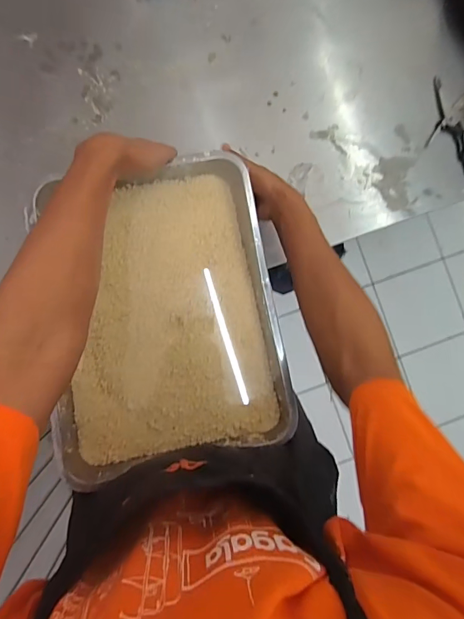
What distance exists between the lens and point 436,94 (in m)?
0.637

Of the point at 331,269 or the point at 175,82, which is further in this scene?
the point at 175,82

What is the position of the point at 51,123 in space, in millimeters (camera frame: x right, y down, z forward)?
(-306, -315, 590)

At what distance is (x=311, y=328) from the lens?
0.465 m

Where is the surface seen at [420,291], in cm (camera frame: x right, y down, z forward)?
(76.5, -8.1, 156.6)

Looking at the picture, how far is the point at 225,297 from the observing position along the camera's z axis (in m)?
0.511

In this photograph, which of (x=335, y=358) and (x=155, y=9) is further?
(x=155, y=9)

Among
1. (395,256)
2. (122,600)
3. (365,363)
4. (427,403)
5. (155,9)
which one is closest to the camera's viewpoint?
(122,600)

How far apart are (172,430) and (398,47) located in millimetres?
733

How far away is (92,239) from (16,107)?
16.83 inches

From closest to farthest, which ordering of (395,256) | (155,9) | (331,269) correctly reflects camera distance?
(331,269) < (155,9) < (395,256)

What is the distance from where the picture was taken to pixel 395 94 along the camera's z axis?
0.634 m

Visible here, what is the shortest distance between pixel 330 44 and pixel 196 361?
0.582 m

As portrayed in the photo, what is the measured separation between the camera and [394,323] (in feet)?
5.387

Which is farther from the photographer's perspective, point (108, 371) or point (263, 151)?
point (263, 151)

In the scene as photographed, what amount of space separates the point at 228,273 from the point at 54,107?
421 millimetres

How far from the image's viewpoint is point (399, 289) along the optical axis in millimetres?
1599

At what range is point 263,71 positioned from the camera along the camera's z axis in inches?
24.10

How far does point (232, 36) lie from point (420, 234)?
117.5cm

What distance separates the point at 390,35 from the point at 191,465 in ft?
2.481

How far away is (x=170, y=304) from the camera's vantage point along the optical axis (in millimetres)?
495

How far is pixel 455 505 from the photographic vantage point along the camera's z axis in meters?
0.267

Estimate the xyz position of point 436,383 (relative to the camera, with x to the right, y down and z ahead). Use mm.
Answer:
(854, 297, 1662)
